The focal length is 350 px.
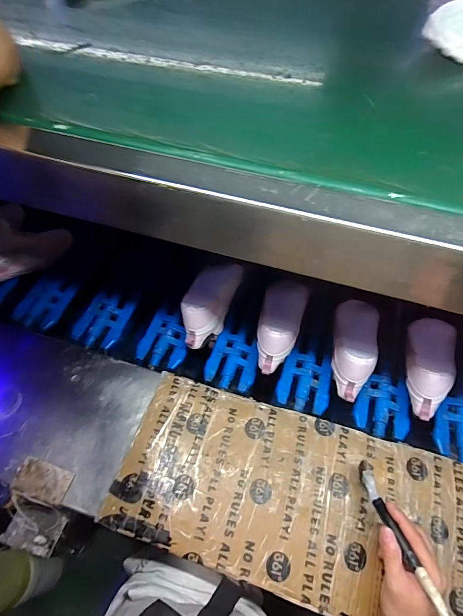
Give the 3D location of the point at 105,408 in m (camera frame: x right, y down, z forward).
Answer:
(-0.212, 0.170, 0.588)

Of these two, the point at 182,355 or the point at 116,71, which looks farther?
the point at 182,355

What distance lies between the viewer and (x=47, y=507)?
52.0 centimetres

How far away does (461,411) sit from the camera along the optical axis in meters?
0.624

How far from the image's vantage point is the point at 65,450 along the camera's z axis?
1.869 feet

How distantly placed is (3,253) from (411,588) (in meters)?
0.870

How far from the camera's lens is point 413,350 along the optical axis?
0.601 metres

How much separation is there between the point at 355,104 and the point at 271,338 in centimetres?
34.2

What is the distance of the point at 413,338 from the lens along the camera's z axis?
2.055ft

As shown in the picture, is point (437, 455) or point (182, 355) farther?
point (182, 355)

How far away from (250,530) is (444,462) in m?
0.317

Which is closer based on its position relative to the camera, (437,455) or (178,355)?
(437,455)

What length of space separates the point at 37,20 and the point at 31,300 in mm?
473

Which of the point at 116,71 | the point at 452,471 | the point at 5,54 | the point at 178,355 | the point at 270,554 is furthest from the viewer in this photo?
the point at 178,355

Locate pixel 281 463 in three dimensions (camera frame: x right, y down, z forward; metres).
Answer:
(0.076, 0.239, 0.535)

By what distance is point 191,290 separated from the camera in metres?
0.679

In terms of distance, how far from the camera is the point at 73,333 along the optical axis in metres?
0.692

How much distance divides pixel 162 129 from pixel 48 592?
0.733 metres

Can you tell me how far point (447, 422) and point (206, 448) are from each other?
42.2 cm

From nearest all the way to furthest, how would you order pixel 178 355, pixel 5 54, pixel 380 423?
1. pixel 5 54
2. pixel 380 423
3. pixel 178 355

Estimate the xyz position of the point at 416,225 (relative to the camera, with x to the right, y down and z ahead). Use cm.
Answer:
(15.0, -6.7, 28.8)

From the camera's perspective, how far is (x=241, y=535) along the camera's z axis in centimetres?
48.7

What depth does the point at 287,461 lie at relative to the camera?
537 millimetres
